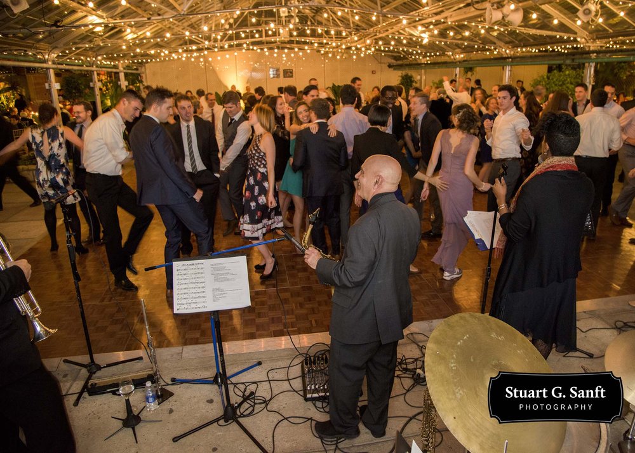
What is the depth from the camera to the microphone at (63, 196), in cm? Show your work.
Opposite edges: (52, 202), (77, 191)
Actual span parallel to the image plane ≈ 18.6 cm
Apparent span = √((77 - 52)² + (202 - 191)²) = 27 px
Focal length ≈ 460 px
Distance = focal length × actual span / apparent span = 460 × 18.6 / 27 = 316.9 cm
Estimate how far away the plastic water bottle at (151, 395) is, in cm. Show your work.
Opposite edges: (150, 381), (151, 410)
Actual span parallel to the image plane ≈ 18.3 cm
Apparent span = √((151 - 150)² + (410 - 381)²) = 29 px
Distance = focal length × actual span / apparent span = 460 × 18.3 / 29 = 290.3 cm
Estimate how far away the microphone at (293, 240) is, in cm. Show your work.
Opposite edges: (279, 227), (305, 252)
Actual span parallel to the image plane ≈ 20.0 cm
Apparent span = √((305 - 279)² + (252 - 227)²) = 36 px
Distance = focal length × actual span / apparent span = 460 × 20.0 / 36 = 255.6 cm
